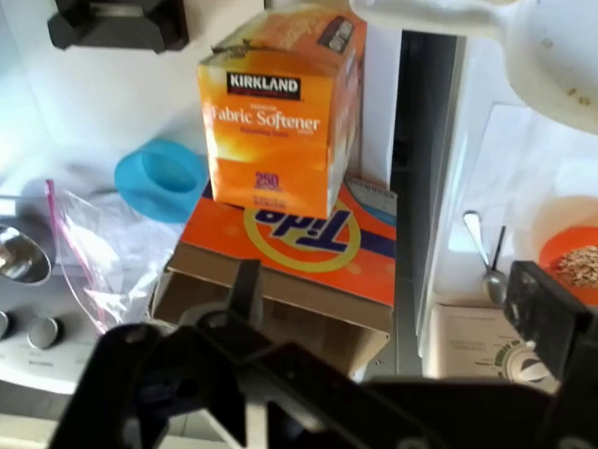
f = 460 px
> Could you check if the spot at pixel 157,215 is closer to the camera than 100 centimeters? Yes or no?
yes
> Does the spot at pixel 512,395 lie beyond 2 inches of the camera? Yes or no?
yes
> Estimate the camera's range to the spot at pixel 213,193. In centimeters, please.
roughly 40.8 centimeters
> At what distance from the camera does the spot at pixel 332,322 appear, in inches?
roughly 21.0 inches
